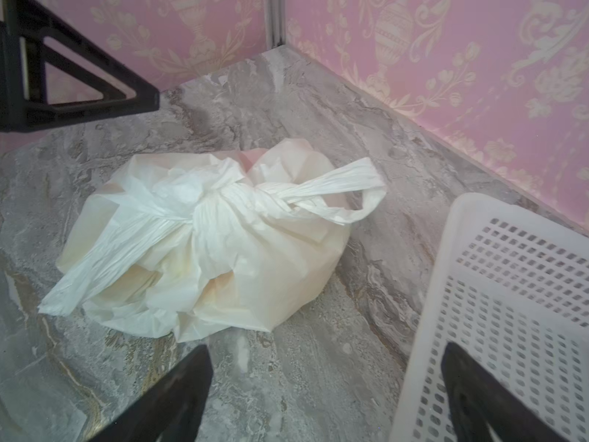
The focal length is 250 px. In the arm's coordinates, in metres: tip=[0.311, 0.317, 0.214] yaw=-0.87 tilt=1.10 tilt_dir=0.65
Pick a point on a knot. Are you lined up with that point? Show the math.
Knot: pixel (233, 195)
Where the gripper would land, going straight down: (302, 390)
Error right in the image: about -0.064 m
Error up in the image: about 0.110 m
Image right, in the arm's axes = (cos(yaw), sin(yaw)) = (cos(-0.87), sin(-0.87)) = (0.645, -0.764)
Image up, in the arm's axes = (-sin(yaw), cos(yaw)) = (0.764, 0.645)
Move = error right * image right + error up * image up = -0.064 * (0.645, -0.764) + 0.110 * (0.764, 0.645) = (0.043, 0.120) m
Goal = tip + move = (0.311, 0.317) + (0.043, 0.120) = (0.354, 0.437) m
Length of the move = sqrt(0.043^2 + 0.120^2) = 0.127 m
Lined up (within 0.02 m)? 0.127 >= 0.02, so no
